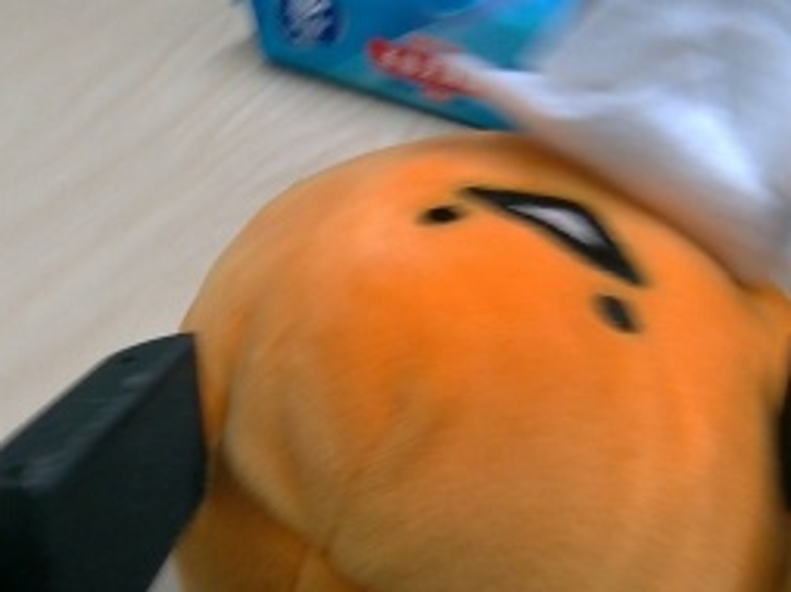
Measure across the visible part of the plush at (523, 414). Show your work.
True size ≈ 7.2 cm
Edges: (207, 414), (776, 414)
Apparent size = 776 - 207 = 569 px
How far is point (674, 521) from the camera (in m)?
0.071
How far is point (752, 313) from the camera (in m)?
0.094
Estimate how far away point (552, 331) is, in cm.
7.7
